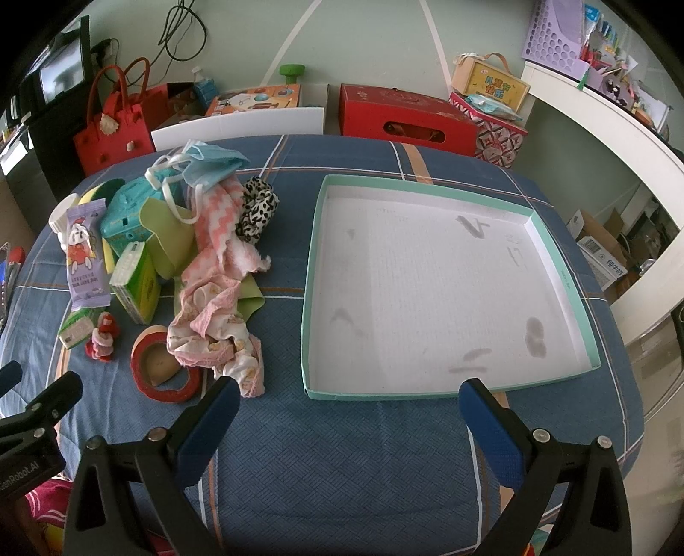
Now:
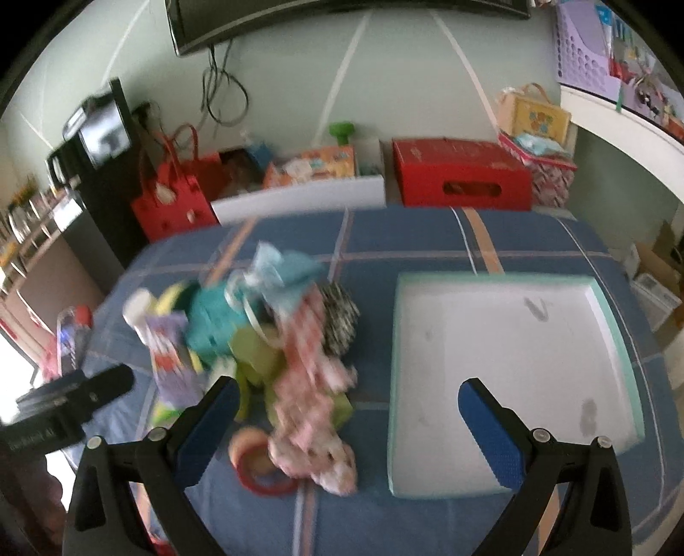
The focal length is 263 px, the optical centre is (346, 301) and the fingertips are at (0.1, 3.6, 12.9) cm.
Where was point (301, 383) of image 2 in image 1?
[209, 268]
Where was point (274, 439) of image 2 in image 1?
[172, 326]
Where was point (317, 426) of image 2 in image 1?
[221, 309]
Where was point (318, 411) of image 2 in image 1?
[223, 292]
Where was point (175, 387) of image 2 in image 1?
[84, 283]
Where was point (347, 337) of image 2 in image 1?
[262, 218]
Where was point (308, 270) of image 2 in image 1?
[232, 158]
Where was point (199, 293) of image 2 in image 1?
[122, 186]
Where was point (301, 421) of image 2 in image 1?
[204, 306]
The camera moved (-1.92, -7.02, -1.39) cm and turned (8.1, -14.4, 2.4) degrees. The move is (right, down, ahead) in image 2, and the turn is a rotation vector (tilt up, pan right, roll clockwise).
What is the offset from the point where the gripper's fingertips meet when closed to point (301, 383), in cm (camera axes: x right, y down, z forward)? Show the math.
In image 1: (209, 268)
Lens distortion: too large to triangulate
Depth ≈ 23.8 cm
Right of the camera ≈ -4.3 cm
Down from the camera ≈ 7.7 cm
Offset = (right, down, depth) - fingertips = (-4.3, 7.7, 23.8) - (0.1, 3.6, 12.9) = (-4.4, 4.1, 10.9) cm
Between the fingers? no
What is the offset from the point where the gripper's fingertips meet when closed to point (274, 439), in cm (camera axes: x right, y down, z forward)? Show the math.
In image 1: (172, 326)
Lens distortion: too large to triangulate
Depth ≈ 19.2 cm
Right of the camera ≈ -6.0 cm
Down from the camera ≈ 11.5 cm
Offset = (right, down, depth) - fingertips = (-6.0, 11.5, 19.2) - (0.1, 3.6, 12.9) = (-6.1, 7.9, 6.3) cm
Between the fingers? no
